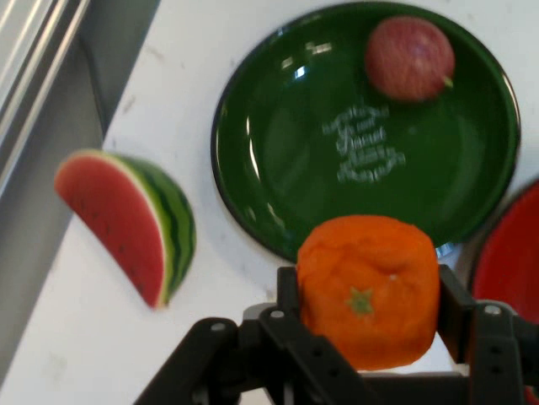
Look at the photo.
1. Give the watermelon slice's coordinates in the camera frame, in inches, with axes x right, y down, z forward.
[-4.2, 0.6, 15.1]
